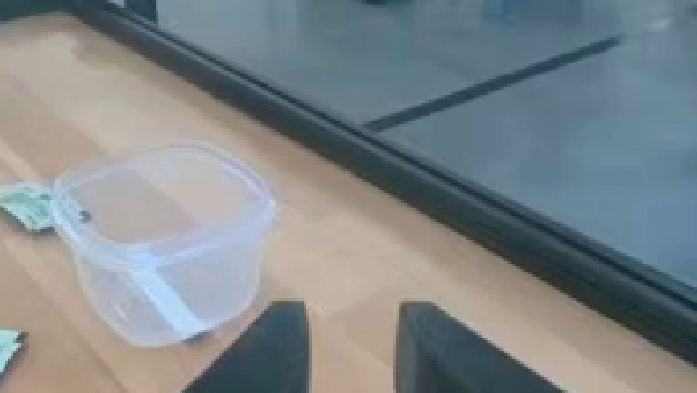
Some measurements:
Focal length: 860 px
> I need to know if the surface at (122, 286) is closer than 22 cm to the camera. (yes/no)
no
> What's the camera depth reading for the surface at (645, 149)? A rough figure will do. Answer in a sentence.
The surface at (645, 149) is at a depth of 252 cm.
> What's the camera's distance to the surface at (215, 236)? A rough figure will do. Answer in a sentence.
From the lens, the surface at (215, 236) is about 35 cm away.
